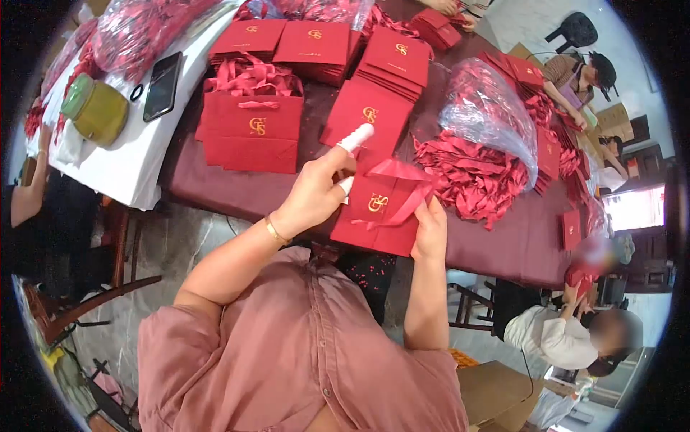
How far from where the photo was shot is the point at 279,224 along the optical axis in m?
0.260

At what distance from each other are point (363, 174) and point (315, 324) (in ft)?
0.692

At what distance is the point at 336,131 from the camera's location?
38.9 cm

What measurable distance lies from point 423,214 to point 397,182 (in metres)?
0.060

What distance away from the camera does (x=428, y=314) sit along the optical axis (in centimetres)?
32.4

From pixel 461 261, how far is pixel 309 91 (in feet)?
1.606

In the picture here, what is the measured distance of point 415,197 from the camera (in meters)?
0.317

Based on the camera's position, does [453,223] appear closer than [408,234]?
No

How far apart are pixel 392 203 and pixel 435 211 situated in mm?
70

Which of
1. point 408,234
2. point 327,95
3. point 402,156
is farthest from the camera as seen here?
point 402,156

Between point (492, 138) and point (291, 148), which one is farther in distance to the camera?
point (492, 138)

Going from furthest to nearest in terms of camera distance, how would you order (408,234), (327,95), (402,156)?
(402,156)
(327,95)
(408,234)

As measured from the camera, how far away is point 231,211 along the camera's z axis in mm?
384

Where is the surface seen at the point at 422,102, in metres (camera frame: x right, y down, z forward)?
(0.197, -0.283, 0.479)

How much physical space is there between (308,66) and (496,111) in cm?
42.4

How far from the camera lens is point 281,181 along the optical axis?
0.370 metres

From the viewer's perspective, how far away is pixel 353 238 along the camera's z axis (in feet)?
1.036

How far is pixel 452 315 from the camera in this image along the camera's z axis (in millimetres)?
1272

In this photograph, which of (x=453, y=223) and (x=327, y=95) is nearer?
(x=327, y=95)

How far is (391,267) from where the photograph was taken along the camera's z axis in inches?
24.02

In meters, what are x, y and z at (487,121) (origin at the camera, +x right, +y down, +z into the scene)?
(0.306, -0.202, 0.370)

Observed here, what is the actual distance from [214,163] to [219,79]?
15.4cm

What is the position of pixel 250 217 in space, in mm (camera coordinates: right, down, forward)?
(-177, 4, 391)
